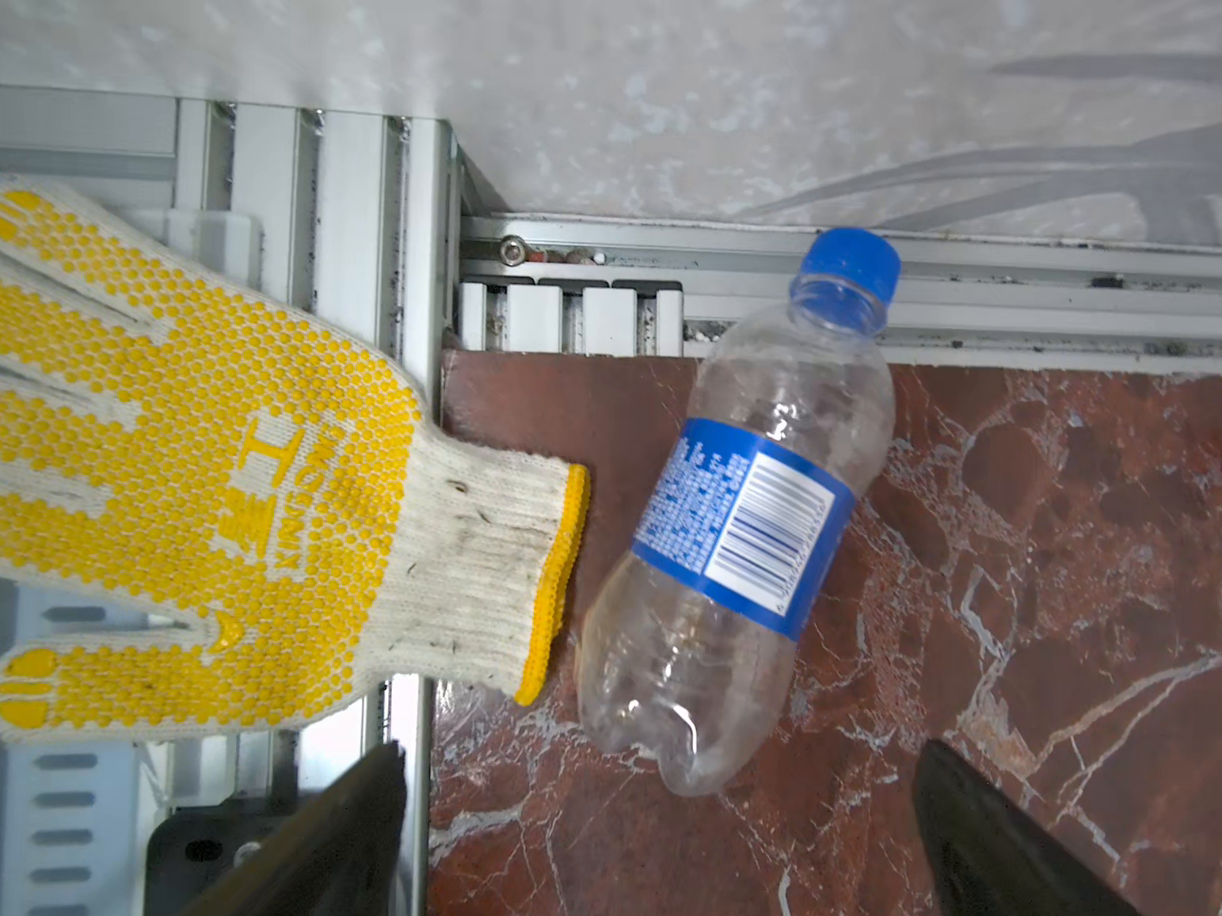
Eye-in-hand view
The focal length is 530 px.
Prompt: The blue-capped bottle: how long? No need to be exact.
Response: 15 cm

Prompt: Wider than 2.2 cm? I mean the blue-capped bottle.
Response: yes

